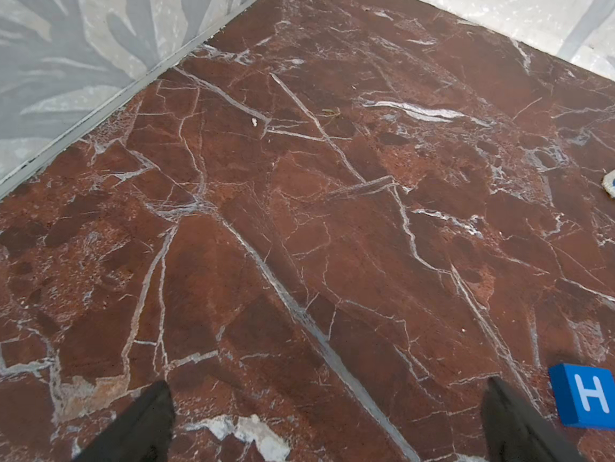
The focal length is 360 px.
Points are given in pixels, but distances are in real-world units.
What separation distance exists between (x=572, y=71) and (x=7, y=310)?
549 millimetres

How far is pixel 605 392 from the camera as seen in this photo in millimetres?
210

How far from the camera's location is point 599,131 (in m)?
0.342

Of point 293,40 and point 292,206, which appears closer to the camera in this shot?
point 292,206

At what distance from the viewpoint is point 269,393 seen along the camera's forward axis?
209 millimetres

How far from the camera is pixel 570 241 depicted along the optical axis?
0.906 ft

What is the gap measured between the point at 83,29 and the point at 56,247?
0.189 meters

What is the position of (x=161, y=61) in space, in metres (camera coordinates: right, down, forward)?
(-0.165, -0.181, 0.399)

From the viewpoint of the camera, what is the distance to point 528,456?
2.94 inches

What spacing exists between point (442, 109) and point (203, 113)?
222mm

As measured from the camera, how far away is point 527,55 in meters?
0.394

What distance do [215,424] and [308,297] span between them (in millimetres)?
81

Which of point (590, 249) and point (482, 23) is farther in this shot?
point (482, 23)

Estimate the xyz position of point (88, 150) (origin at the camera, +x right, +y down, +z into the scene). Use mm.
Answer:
(-164, -58, 273)

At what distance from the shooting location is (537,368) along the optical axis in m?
0.229

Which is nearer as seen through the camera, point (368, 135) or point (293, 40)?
point (368, 135)

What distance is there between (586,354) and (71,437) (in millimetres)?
303

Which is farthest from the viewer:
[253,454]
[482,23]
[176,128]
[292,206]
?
[482,23]

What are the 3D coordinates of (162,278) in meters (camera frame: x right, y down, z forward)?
(-0.090, 0.027, 0.233)

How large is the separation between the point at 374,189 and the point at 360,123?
0.223ft

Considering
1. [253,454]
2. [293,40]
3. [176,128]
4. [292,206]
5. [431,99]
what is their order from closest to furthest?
1. [253,454]
2. [292,206]
3. [176,128]
4. [431,99]
5. [293,40]

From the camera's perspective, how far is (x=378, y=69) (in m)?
0.353

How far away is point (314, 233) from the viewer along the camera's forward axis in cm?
25.8
